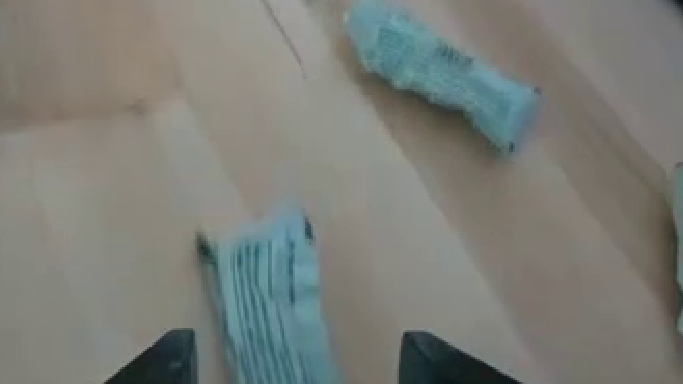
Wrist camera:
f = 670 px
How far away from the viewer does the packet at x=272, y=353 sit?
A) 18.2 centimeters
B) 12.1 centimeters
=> B)
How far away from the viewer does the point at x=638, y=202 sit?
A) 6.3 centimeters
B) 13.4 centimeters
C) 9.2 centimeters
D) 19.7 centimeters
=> D)
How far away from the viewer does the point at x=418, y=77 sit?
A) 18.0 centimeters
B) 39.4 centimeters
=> A)
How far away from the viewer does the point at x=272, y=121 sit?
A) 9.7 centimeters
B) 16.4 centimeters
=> B)
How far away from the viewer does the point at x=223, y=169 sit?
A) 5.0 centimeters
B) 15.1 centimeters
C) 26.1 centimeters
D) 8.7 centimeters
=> B)
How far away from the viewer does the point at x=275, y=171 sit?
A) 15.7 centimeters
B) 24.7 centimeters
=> A)
